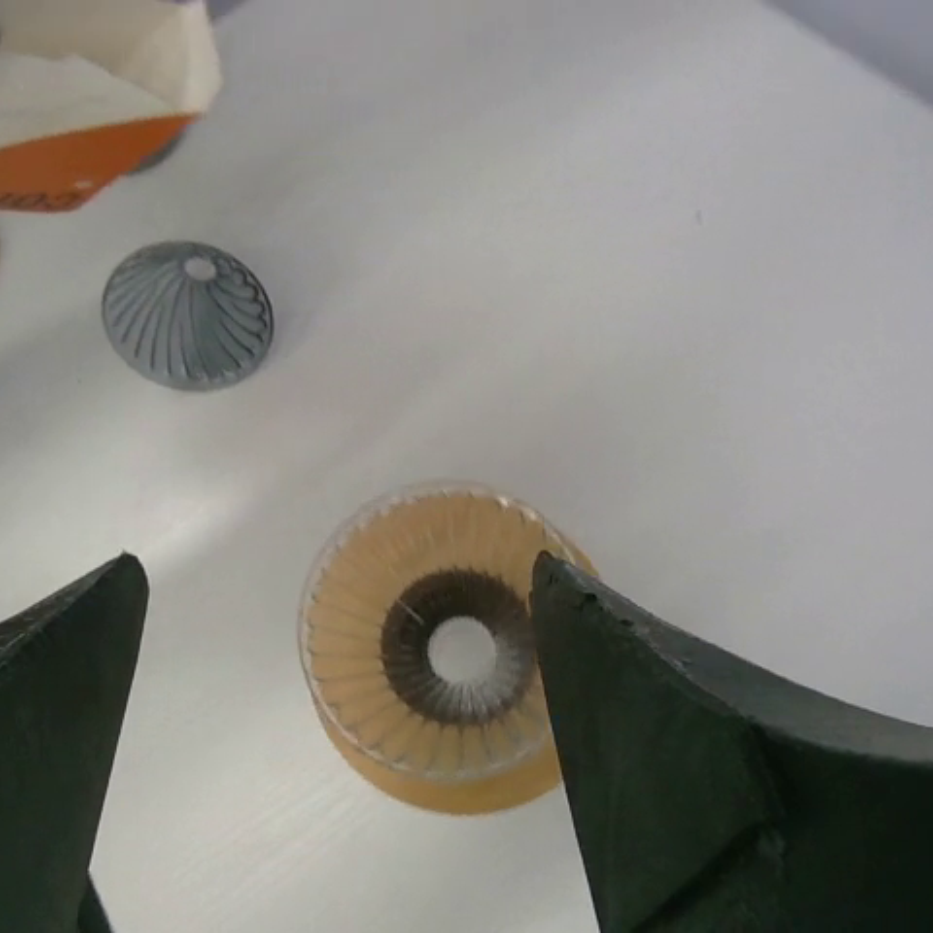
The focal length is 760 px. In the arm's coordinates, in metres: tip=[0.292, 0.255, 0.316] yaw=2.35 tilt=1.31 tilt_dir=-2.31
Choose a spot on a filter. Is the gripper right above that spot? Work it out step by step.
Filter: pixel (416, 632)
Where the gripper would land: (417, 696)
Gap right in the picture ≈ 0.001 m
Gap up in the picture ≈ 0.024 m
Picture right, in the arm's axes = (cos(yaw), sin(yaw)) = (cos(2.35), sin(2.35)) = (-0.703, 0.711)
Picture up, in the arm's axes = (-sin(yaw), cos(yaw)) = (-0.711, -0.703)
Move = gap right · picture right + gap up · picture up = 0.001 · (-0.703, 0.711) + 0.024 · (-0.711, -0.703) = (-0.018, -0.016) m
New position = tip + move = (0.292, 0.255) + (-0.018, -0.016) = (0.274, 0.239) m
Distance to move = √((-0.018)² + (-0.016)²) = 0.024 m
Lined up (within 0.02 m)? 0.024 ≥ 0.02, so no
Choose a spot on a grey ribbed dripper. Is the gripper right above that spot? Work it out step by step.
Grey ribbed dripper: pixel (187, 311)
Where the gripper would land: (417, 696)
Gap right in the picture ≈ -0.152 m
Gap up in the picture ≈ 0.261 m
Picture right, in the arm's axes = (cos(yaw), sin(yaw)) = (cos(2.35), sin(2.35)) = (-0.703, 0.711)
Picture up, in the arm's axes = (-sin(yaw), cos(yaw)) = (-0.711, -0.703)
Move = gap right · picture right + gap up · picture up = -0.152 · (-0.703, 0.711) + 0.261 · (-0.711, -0.703) = (-0.079, -0.292) m
New position = tip + move = (0.292, 0.255) + (-0.079, -0.292) = (0.213, -0.037) m
Distance to move = √((-0.079)² + (-0.292)²) = 0.302 m
Lined up (within 0.02 m)? 0.302 ≥ 0.02, so no
